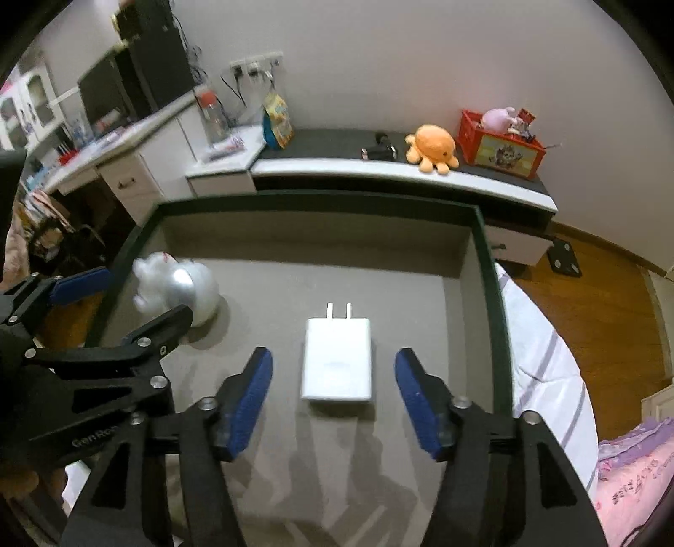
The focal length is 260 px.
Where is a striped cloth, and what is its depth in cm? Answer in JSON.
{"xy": [544, 367], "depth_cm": 14.1}
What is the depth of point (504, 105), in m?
0.673
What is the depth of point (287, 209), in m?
0.185
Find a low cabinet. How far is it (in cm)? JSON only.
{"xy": [378, 168], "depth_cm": 77.0}
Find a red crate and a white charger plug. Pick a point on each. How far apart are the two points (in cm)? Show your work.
Red crate: at (500, 146), depth ≈ 67.6 cm
White charger plug: at (337, 360), depth ≈ 14.1 cm
Gap across the image ≈ 80.8 cm
Depth gap = 67.6 - 14.1 = 53.5 cm
Distance = √(gap across the image² + depth gap²) = √(80.8² + 53.5²) = 96.9 cm
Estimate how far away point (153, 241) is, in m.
0.197
